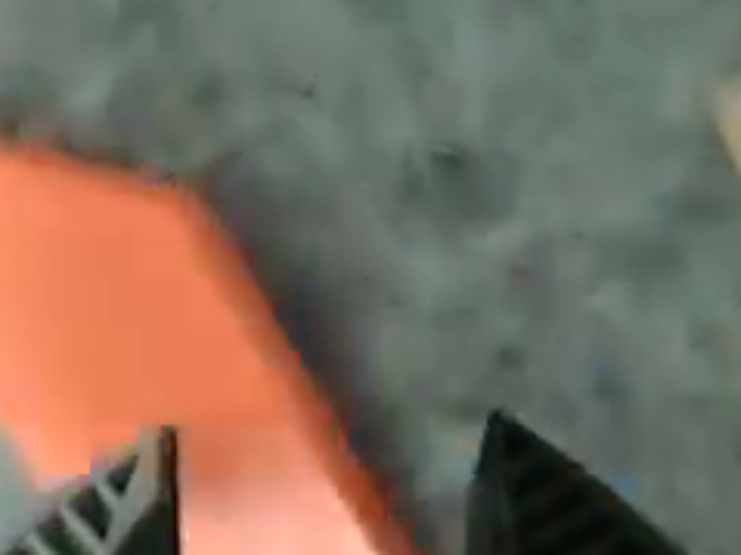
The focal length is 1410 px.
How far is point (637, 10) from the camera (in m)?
0.125
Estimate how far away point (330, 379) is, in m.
0.135
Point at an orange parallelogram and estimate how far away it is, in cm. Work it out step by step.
Position in the image: (125, 351)
Edge pixels: (16, 450), (258, 288)
Span in pixels = sqrt((258 - 16)^2 + (450 - 288)^2) = 291 px
True span ≈ 2.8 cm
Depth = focal length * true span / span in pixels = 1410 * 2.8 / 291 = 13.6 cm
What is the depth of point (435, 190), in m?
0.129
